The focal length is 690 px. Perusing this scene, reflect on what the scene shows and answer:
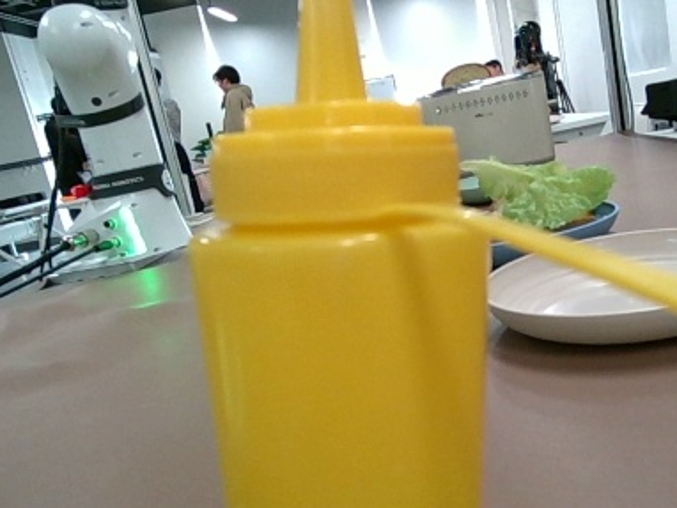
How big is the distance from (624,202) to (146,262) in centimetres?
74.3

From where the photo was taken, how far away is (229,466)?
99 millimetres

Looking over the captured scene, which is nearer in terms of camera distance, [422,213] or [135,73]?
[422,213]

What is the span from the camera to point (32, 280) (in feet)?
3.539

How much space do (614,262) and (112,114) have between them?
113.7 centimetres

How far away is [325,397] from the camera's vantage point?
8.8cm

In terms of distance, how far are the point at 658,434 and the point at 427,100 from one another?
103.7cm

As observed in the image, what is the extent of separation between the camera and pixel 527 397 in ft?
1.113

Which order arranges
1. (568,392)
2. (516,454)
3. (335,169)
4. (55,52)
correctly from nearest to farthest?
(335,169)
(516,454)
(568,392)
(55,52)

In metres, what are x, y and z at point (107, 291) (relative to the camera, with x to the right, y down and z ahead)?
(-0.299, 0.050, 0.943)

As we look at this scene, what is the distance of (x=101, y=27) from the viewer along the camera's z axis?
1.075 metres

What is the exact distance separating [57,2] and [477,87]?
27.12 inches

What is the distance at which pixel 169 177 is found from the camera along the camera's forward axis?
3.917ft

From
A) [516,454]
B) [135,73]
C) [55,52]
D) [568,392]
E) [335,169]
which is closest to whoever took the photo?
[335,169]

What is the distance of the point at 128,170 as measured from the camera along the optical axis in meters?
1.152

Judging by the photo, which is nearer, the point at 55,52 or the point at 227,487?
the point at 227,487

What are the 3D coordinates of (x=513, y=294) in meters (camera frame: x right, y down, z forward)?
(0.123, 0.029, 0.472)

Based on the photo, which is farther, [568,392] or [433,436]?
[568,392]

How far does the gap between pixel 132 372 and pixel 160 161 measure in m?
0.676

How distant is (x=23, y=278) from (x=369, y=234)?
3.675 feet

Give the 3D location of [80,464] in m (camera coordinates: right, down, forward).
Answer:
(-0.140, 0.116, 0.391)

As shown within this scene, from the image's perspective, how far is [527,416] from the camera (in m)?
0.317

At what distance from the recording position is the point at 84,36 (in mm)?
1059
